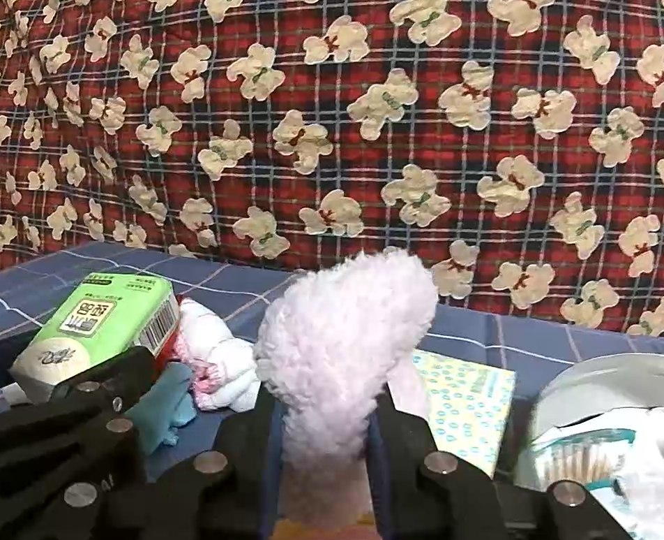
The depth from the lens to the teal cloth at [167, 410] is 239 millimeters.
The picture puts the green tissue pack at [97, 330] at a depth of 148 millimeters.
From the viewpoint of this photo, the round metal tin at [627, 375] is 258 millimeters away.
